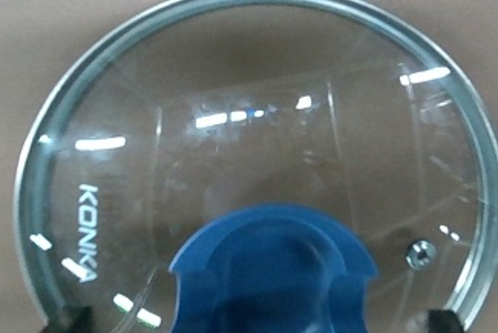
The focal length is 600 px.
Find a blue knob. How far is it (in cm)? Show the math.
Location: (275, 300)
Edges: (175, 302), (365, 302)
Apparent size = 365 - 175 = 190 px
True size ≈ 5.9 cm
Distance = focal length * true size / apparent size = 600 * 5.9 / 190 = 18.6 cm
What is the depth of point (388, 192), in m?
0.221
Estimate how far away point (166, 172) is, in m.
0.212
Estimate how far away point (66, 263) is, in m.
0.215
